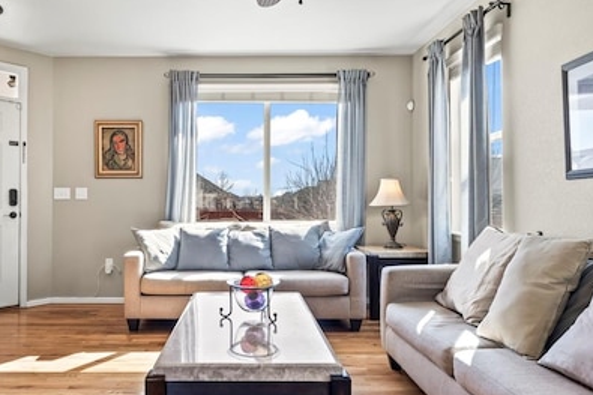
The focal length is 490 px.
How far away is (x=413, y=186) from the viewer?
5109 mm

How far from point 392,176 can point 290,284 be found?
1822 mm

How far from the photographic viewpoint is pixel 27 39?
14.2ft

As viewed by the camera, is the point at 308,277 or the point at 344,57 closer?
the point at 308,277

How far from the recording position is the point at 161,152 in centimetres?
495

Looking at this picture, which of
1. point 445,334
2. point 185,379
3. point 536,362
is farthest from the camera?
point 445,334

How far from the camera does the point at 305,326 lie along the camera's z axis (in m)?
2.16

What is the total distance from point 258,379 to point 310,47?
377 centimetres

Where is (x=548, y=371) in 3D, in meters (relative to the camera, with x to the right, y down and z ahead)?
(0.88, 0.61, 1.85)

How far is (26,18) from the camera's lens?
3810 millimetres

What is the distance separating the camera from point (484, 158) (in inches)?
134

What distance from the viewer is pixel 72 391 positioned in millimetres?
2626

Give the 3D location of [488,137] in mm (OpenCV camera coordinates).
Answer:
(1266, -403, 3425)

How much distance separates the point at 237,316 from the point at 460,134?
9.03ft

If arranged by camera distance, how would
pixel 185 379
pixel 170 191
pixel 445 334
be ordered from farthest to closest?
pixel 170 191
pixel 445 334
pixel 185 379

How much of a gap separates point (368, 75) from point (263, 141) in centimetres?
125

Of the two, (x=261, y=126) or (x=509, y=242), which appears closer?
(x=509, y=242)

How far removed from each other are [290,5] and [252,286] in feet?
7.99

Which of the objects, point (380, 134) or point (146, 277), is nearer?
point (146, 277)

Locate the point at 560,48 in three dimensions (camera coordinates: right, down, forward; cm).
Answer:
(142, -81, 281)

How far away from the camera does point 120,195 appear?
4.93m

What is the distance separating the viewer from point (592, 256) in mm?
2239

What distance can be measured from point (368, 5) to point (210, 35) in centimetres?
141
